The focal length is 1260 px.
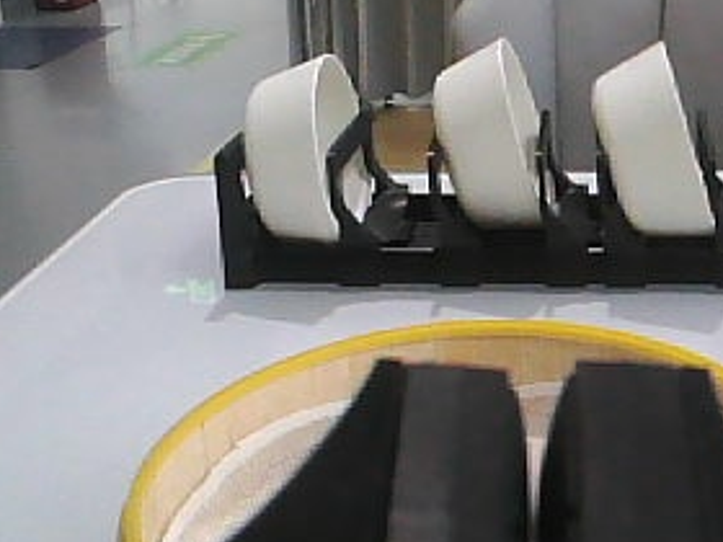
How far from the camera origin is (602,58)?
1.56m

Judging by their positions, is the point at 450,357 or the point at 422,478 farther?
the point at 450,357

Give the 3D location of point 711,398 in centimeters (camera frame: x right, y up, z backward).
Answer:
(3.0, -1.1, -10.7)

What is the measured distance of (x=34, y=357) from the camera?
2.238ft

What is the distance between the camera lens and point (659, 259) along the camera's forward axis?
0.69m

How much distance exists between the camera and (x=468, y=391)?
0.11 m

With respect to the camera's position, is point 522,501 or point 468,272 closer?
point 522,501

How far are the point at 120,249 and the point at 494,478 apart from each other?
2.454 ft

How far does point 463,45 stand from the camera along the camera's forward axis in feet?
4.99

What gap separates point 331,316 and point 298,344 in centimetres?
3.5

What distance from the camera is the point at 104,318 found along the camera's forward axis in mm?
723

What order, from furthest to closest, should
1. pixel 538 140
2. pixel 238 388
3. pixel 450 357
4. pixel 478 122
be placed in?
pixel 538 140, pixel 478 122, pixel 450 357, pixel 238 388

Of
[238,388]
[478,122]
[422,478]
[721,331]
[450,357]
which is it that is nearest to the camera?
[422,478]

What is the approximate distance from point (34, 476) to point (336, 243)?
0.750 feet

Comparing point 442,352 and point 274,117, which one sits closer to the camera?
point 442,352

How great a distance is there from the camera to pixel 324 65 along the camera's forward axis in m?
0.75

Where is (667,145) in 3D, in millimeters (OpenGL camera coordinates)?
(167, 68, -678)

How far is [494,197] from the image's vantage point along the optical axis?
28.42 inches

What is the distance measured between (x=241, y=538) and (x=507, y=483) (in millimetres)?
21

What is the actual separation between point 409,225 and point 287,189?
0.279 ft

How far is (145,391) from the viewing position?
63.4 cm

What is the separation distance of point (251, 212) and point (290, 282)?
0.151 feet

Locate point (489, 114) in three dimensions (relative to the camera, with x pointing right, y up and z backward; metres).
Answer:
(0.071, 0.088, -0.709)
